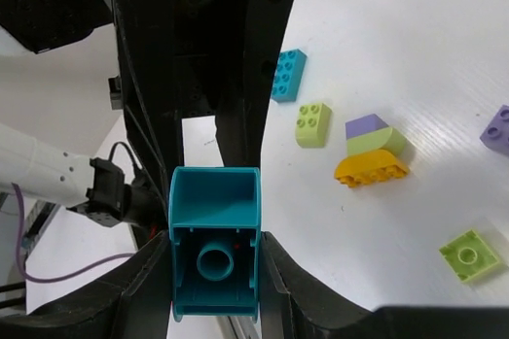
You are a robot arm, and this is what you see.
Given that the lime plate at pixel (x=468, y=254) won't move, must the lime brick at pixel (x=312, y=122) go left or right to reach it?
Right
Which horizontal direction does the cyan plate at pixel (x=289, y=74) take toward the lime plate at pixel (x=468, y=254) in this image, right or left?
Right
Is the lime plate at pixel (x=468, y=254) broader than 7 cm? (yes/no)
No
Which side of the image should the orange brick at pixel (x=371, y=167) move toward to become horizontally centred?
Left
